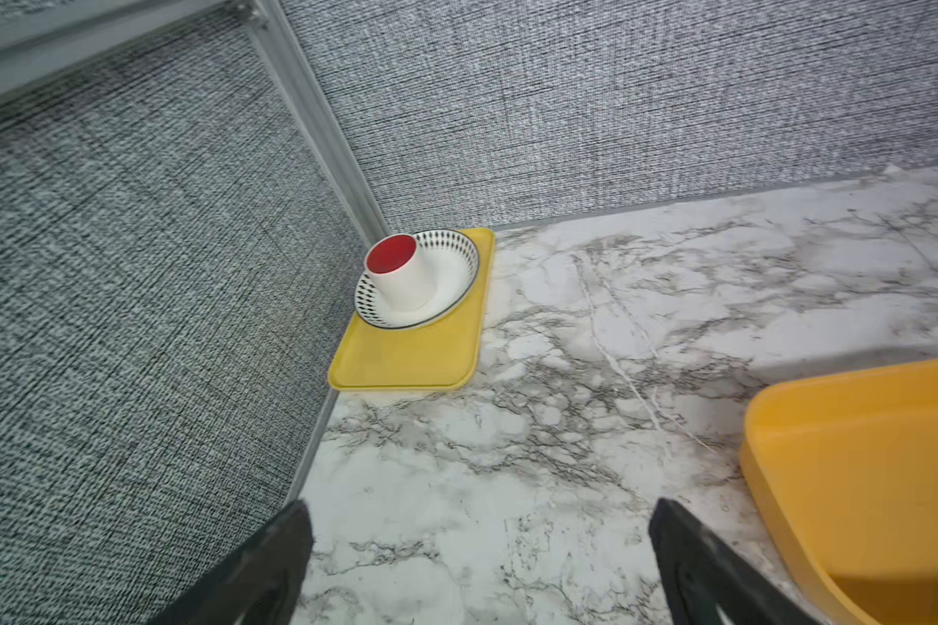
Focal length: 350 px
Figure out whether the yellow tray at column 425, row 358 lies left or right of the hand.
Going by the photo, left.
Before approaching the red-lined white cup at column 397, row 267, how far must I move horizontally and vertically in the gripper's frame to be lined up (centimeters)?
It's 10.8 cm left and 7.1 cm down in the gripper's frame.
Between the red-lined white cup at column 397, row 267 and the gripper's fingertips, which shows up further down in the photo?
The gripper's fingertips are further down in the photo.
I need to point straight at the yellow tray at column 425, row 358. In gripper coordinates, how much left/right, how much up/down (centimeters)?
The in-plane displacement from the gripper axis to the yellow tray at column 425, row 358 amounts to 6.8 cm left and 17.1 cm down.
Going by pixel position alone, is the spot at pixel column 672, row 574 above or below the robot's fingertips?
In the camera image, the spot at pixel column 672, row 574 is below the robot's fingertips.
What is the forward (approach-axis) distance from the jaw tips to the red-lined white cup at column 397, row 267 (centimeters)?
Around 39.7 cm forward.
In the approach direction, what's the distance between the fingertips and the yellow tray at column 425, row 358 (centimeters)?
33.5 cm or so.
